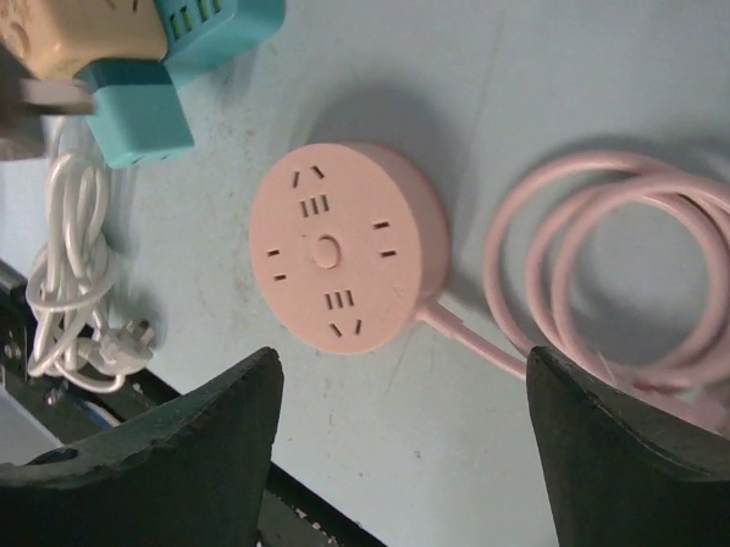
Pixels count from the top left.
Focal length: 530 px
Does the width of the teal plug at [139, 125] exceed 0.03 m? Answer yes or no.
Yes.

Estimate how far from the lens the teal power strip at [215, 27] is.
Roughly 0.247 m.

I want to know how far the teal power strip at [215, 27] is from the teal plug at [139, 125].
Roughly 0.058 m.

